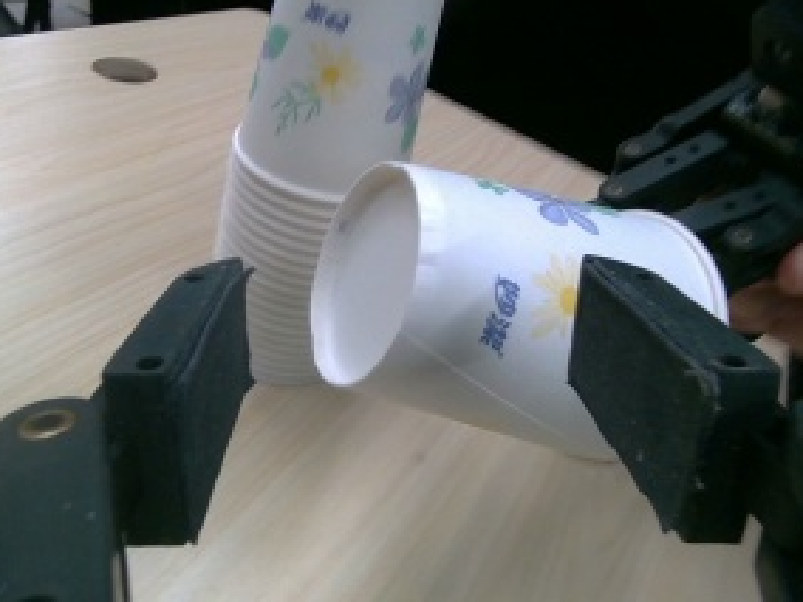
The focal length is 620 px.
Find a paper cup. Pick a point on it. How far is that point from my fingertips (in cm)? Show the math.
Where the fingertips would meet: at (406, 304), depth ~ 11.4 cm
Paper cup: at (329, 120), depth ~ 20.5 cm
Forward = object depth - fingertip depth = 20.5 - 11.4 = 9.1 cm
Right of the fingertips ~ -1.8 cm
Down from the fingertips ~ -5.5 cm
Straight-line distance = sqrt(forward**2 + right**2 + down**2) = sqrt(9.1**2 + (-1.8)**2 + (-5.5)**2) = 10.8 cm
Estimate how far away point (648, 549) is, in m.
0.259
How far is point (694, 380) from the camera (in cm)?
7.0
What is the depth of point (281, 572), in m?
0.213
